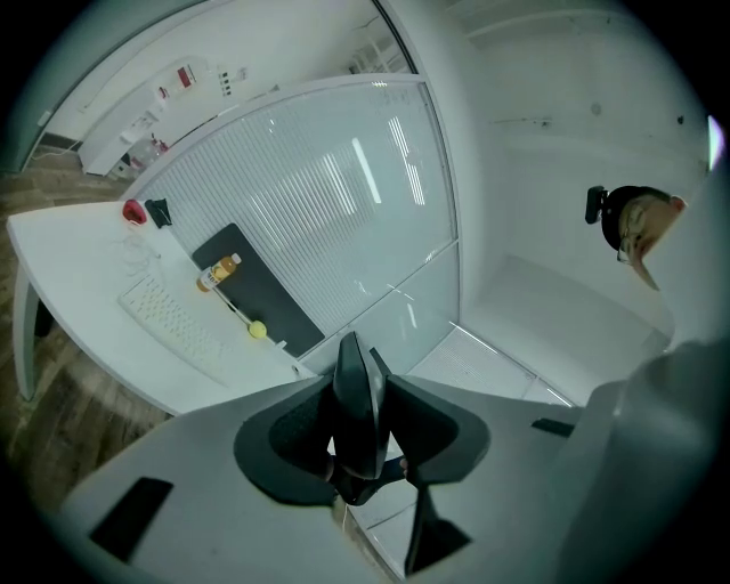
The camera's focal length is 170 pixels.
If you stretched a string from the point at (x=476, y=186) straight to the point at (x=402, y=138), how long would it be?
72.6 cm
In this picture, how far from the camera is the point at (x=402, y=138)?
69.5 cm
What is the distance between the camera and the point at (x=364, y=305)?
102.5 cm
